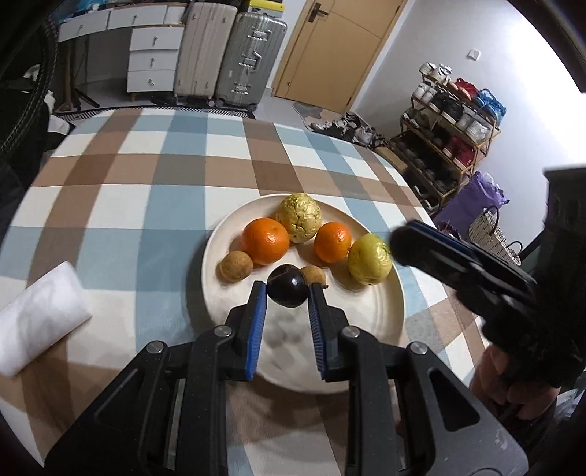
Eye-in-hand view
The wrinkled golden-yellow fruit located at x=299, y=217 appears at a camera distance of 20 cm.
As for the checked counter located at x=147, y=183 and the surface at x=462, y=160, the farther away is the surface at x=462, y=160.
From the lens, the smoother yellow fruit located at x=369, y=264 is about 20 cm away.
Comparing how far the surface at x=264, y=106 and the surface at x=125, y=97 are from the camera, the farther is the surface at x=264, y=106.
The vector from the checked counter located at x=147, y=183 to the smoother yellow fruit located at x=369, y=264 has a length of 25 cm.
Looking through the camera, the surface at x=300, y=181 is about 31 cm away.
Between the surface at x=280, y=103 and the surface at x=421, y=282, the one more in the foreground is the surface at x=421, y=282.
